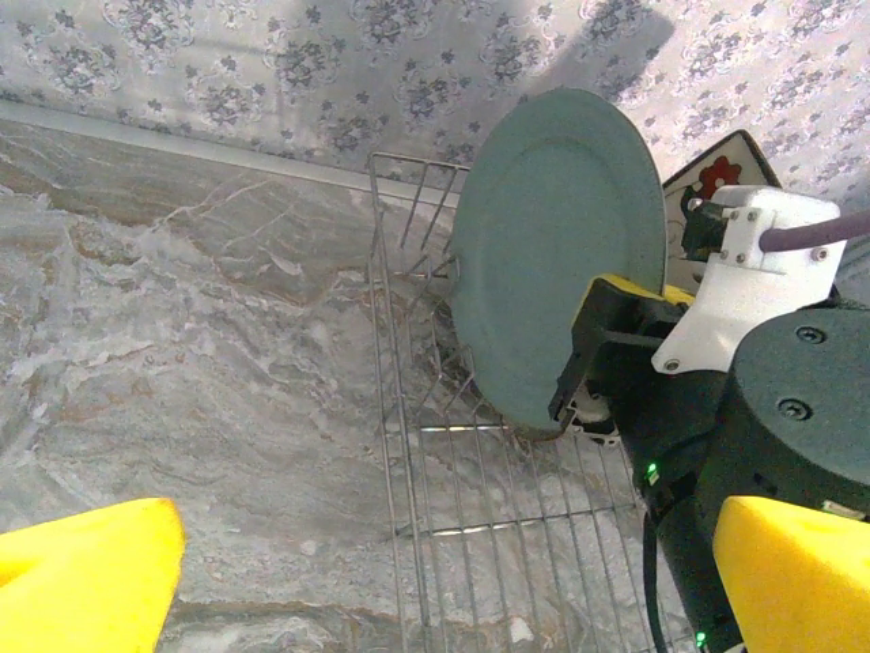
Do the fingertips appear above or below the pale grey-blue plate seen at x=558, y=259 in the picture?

below

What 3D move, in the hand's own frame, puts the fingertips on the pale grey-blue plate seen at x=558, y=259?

right by 0.074 m, down by 0.042 m, forward by 0.276 m

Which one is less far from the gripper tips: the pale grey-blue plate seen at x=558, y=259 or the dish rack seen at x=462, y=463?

pale grey-blue plate

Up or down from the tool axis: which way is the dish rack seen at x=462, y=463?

down

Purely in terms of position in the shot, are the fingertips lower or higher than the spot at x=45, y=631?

higher

